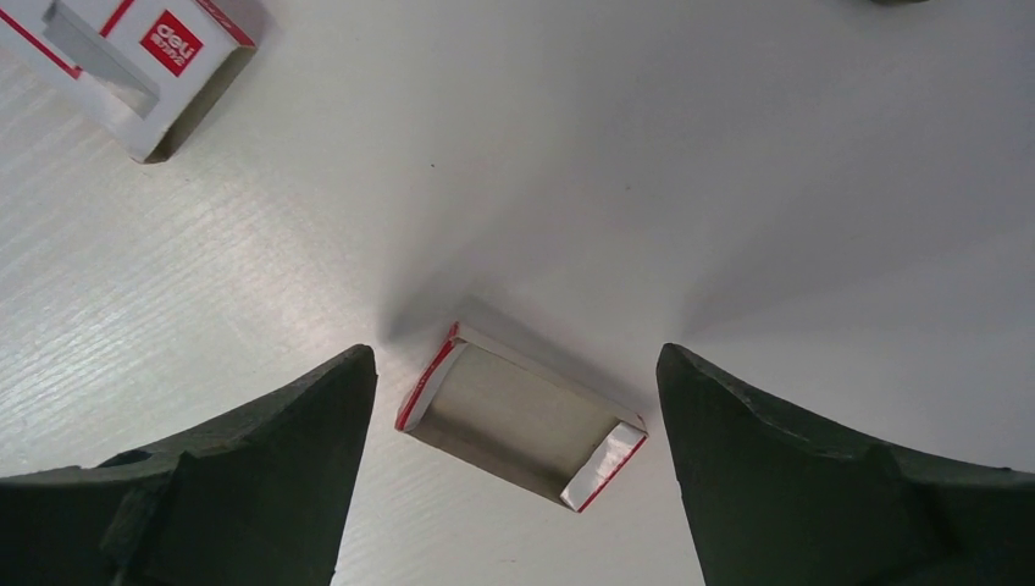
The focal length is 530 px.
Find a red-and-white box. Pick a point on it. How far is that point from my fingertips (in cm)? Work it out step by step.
Where the fingertips would meet: pixel (515, 354), depth: about 14.9 cm
Red-and-white box: pixel (493, 409), depth: about 16.6 cm
Ahead = object depth - fingertip depth = 16.6 - 14.9 = 1.7 cm
Right of the fingertips: about -0.7 cm
Down from the fingertips: about 2.0 cm
Distance = sqrt(ahead^2 + right^2 + down^2) = sqrt(1.7^2 + (-0.7)^2 + 2.0^2) = 2.7 cm
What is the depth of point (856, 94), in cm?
13.0
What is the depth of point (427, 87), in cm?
12.9
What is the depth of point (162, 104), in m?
0.119
